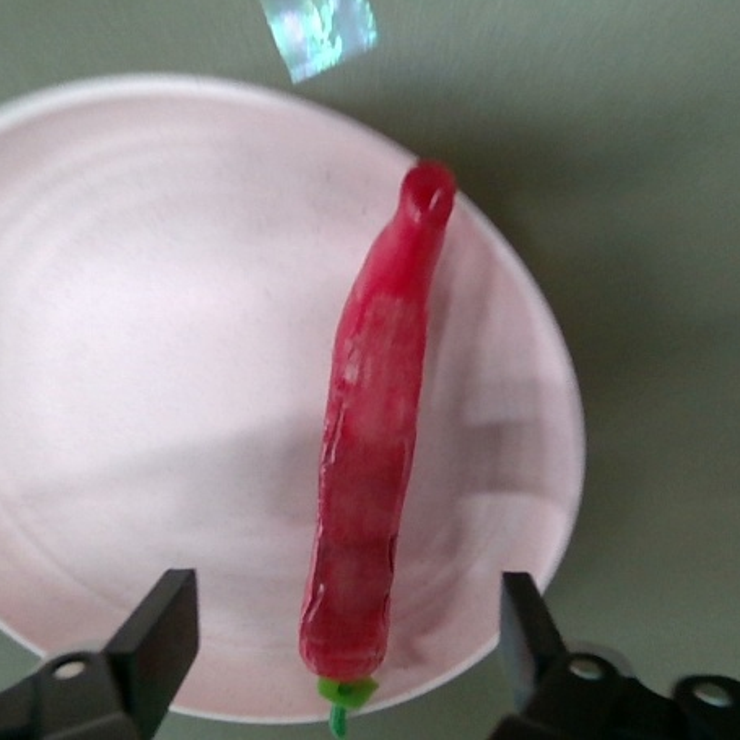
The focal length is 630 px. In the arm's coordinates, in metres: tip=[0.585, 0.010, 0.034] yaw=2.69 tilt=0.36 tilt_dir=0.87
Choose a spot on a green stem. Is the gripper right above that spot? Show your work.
Green stem: pixel (347, 693)
Going straight down, the gripper lands at: (355, 559)
Error right in the picture ≈ -0.004 m
Error up in the picture ≈ -0.051 m
Picture right, in the arm's axes = (cos(yaw), sin(yaw)) = (cos(2.69), sin(2.69)) = (-0.900, 0.436)
Picture up, in the arm's axes = (-sin(yaw), cos(yaw)) = (-0.436, -0.900)
Move = error right × picture right + error up × picture up = -0.004 × (-0.900, 0.436) + (-0.051) × (-0.436, -0.900) = (0.026, 0.044) m
Goal = tip + move = (0.585, 0.010) + (0.026, 0.044) = (0.611, 0.054) m
Distance to move = √(0.026² + 0.044²) = 0.051 m
Lined up (within 0.02 m)? 0.051 ≥ 0.02, so no
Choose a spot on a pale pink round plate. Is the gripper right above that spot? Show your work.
Pale pink round plate: pixel (59, 366)
Going straight down, the gripper lands at: (355, 559)
Error right in the picture ≈ -0.087 m
Error up in the picture ≈ 0.049 m
Picture right, in the arm's axes = (cos(yaw), sin(yaw)) = (cos(2.69), sin(2.69)) = (-0.900, 0.436)
Picture up, in the arm's axes = (-sin(yaw), cos(yaw)) = (-0.436, -0.900)
Move = error right × picture right + error up × picture up = -0.087 × (-0.900, 0.436) + 0.049 × (-0.436, -0.900) = (0.057, -0.082) m
Goal = tip + move = (0.585, 0.010) + (0.057, -0.082) = (0.642, -0.072) m
Distance to move = √(0.057² + (-0.082)²) = 0.100 m
Lined up (within 0.02 m)? 0.100 ≥ 0.02, so no
